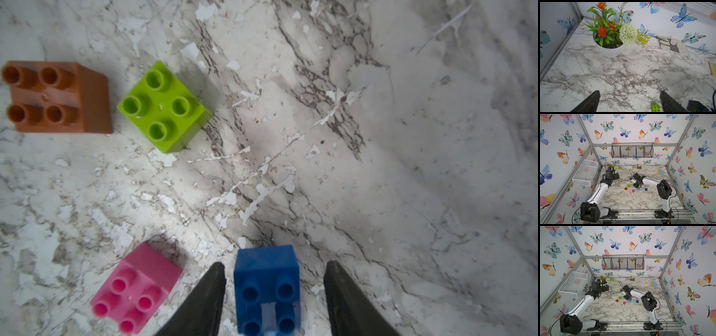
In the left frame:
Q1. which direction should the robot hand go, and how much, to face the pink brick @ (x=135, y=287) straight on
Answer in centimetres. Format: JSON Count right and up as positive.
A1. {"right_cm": -7.7, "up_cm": -1.6}

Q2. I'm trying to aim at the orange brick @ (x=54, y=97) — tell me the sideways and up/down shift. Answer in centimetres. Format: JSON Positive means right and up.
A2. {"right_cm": -10.8, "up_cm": 7.5}

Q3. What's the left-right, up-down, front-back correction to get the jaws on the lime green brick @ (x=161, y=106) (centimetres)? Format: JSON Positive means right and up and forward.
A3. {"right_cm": -5.7, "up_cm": 7.1, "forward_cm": 3.6}

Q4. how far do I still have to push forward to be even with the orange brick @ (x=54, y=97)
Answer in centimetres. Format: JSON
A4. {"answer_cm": 3.5}

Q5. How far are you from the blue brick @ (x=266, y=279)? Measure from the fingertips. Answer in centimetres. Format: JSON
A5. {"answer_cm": 0.7}

